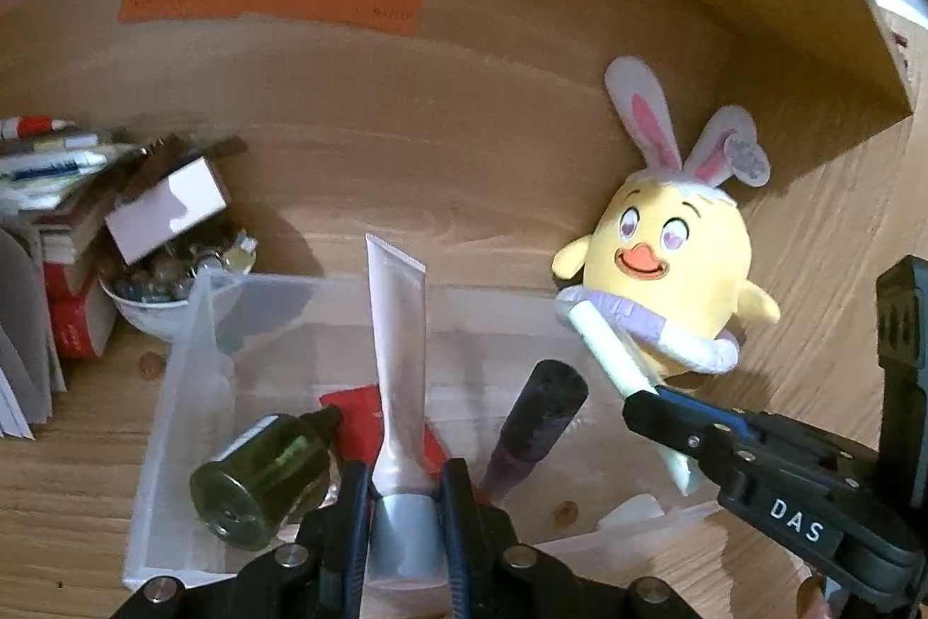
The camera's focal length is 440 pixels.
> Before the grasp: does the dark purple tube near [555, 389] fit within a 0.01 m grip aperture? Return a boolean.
False
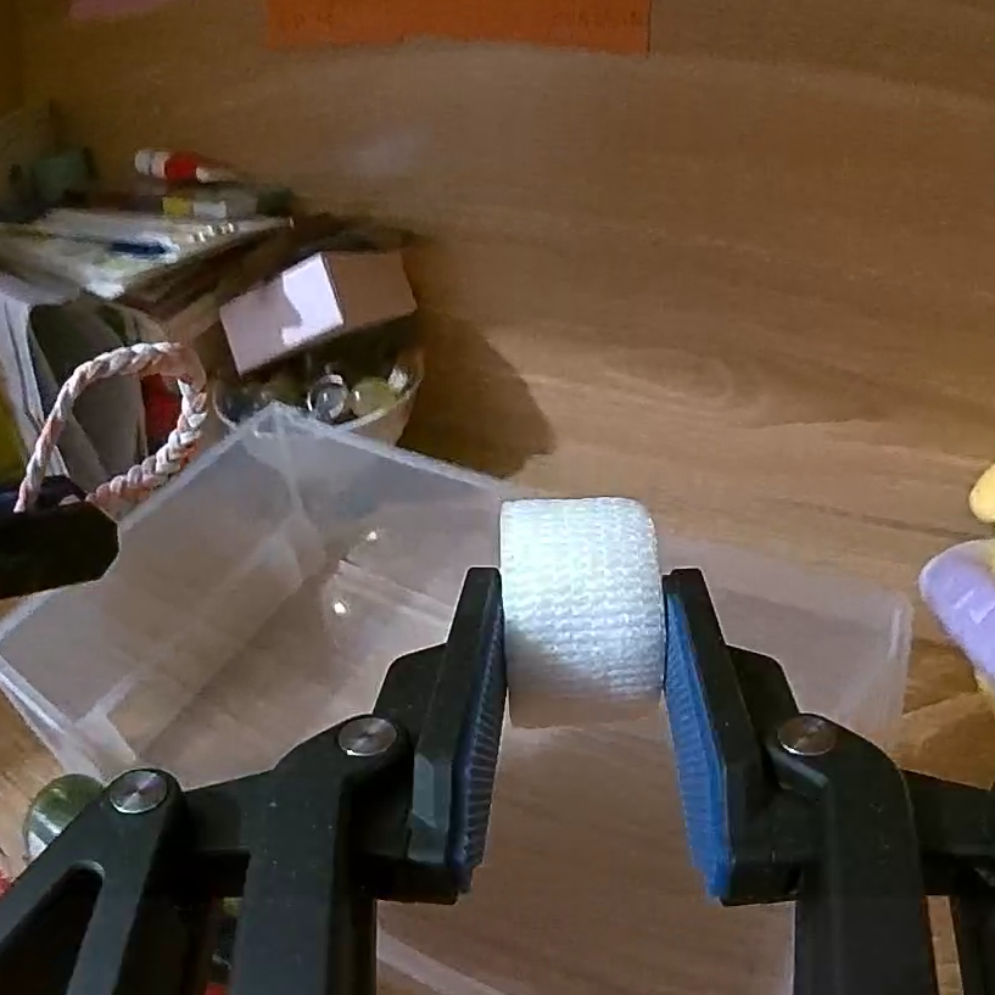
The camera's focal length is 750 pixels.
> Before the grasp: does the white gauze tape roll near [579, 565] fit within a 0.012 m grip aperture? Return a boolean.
False
